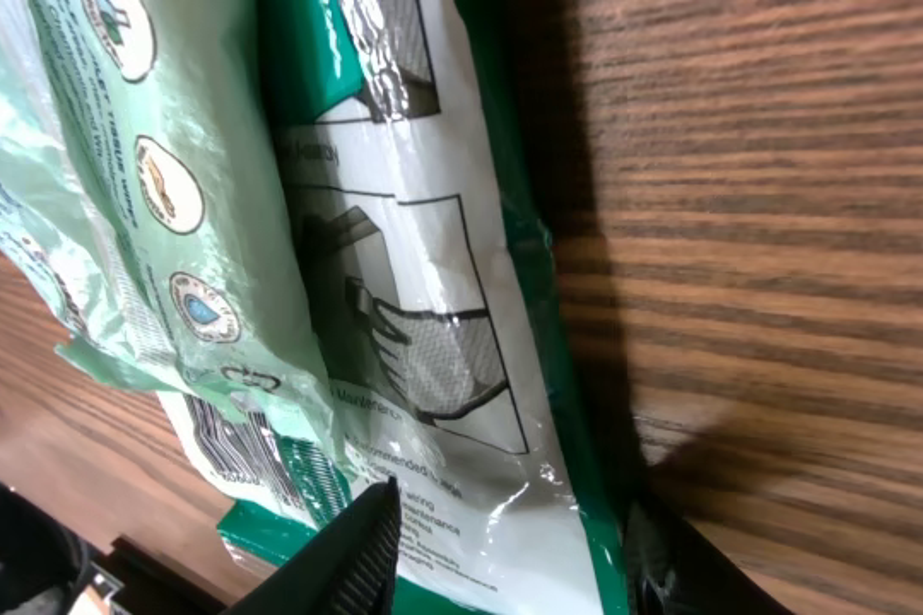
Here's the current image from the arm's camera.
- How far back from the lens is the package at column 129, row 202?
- Approximately 9 cm.
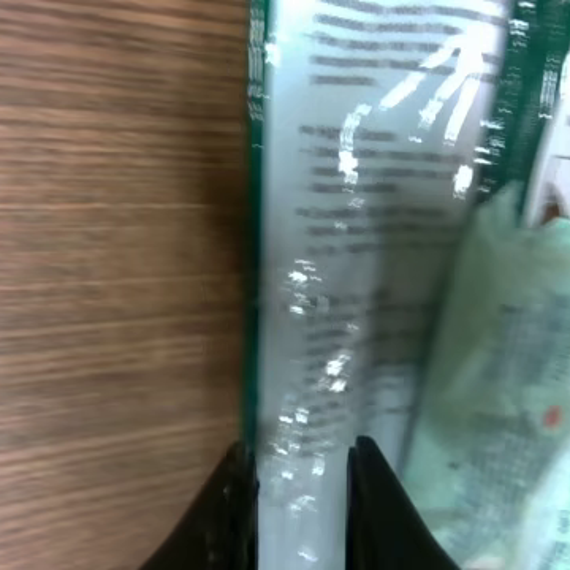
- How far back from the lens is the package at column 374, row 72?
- Approximately 10 cm.
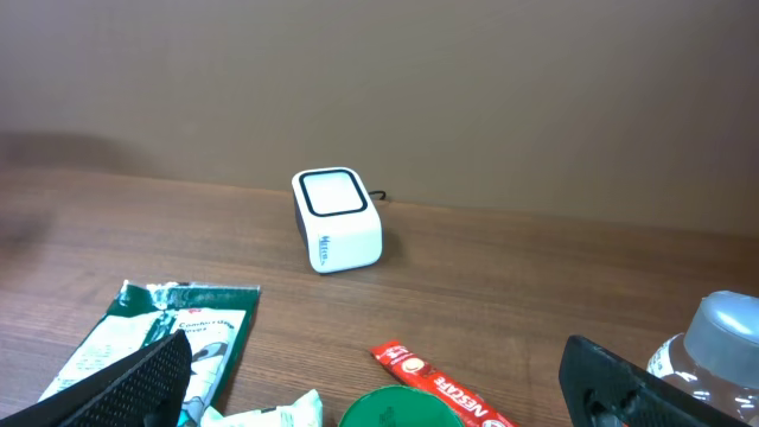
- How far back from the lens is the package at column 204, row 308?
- Approximately 37 cm.
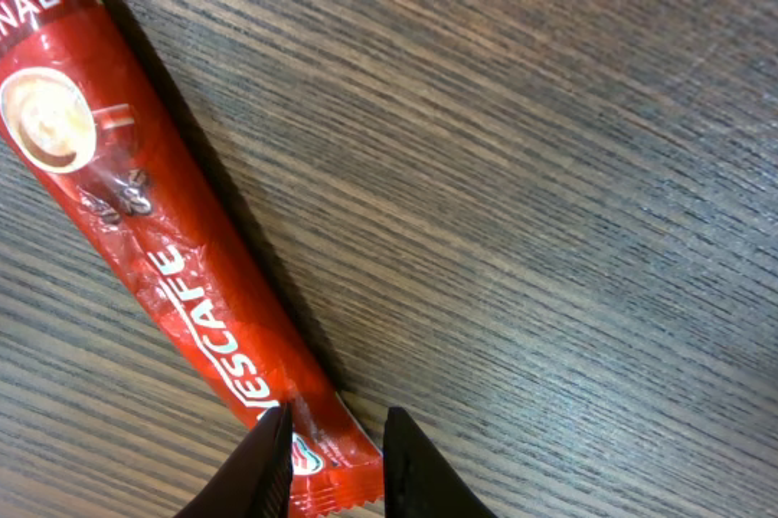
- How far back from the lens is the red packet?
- Approximately 7 cm.
